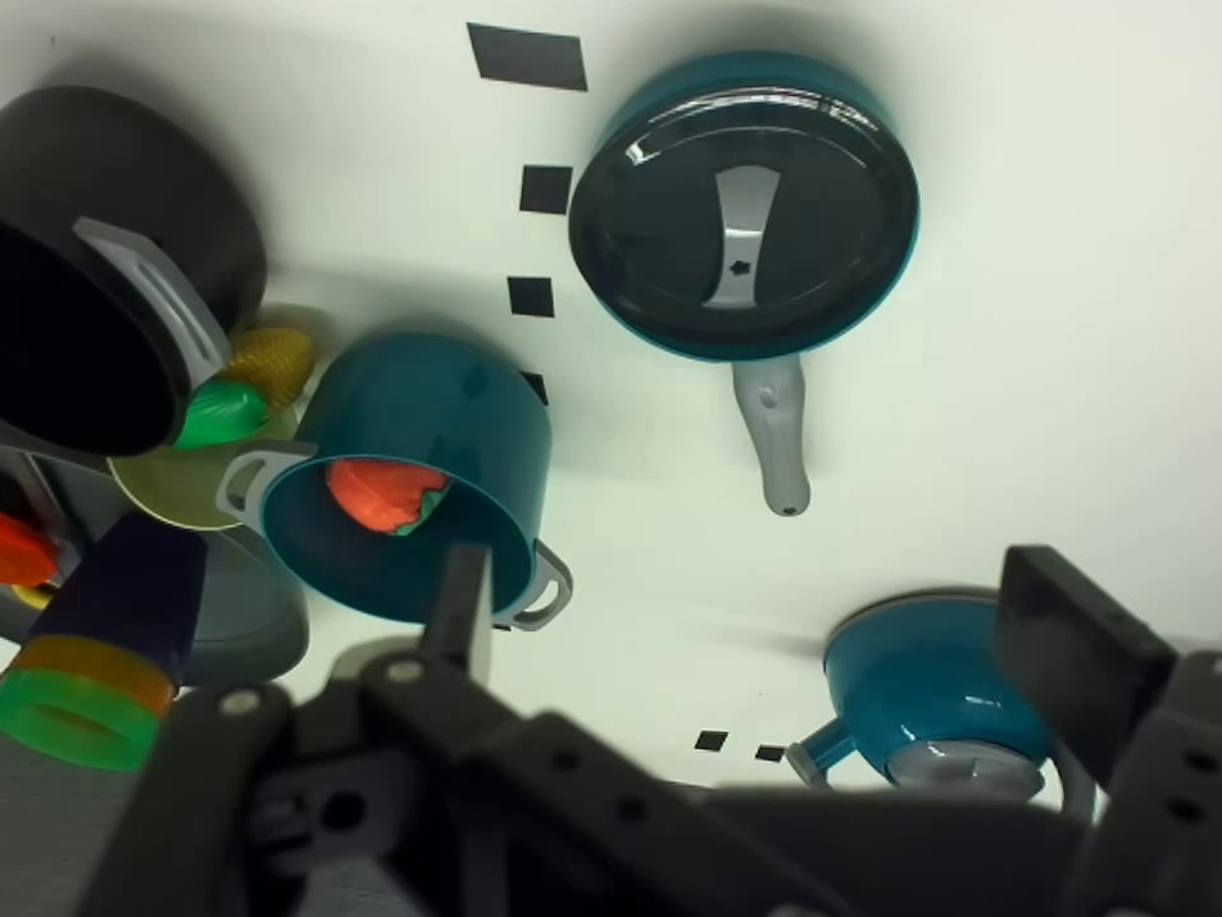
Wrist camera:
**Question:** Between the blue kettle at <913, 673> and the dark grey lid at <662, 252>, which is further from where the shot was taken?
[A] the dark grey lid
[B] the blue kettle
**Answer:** [B]

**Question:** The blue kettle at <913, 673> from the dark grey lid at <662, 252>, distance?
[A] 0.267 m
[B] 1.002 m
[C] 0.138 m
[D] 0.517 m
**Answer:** [A]

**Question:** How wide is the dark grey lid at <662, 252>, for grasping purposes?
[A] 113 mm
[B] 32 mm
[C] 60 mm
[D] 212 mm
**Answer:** [A]

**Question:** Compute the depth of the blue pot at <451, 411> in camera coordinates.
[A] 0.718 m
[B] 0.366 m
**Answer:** [B]

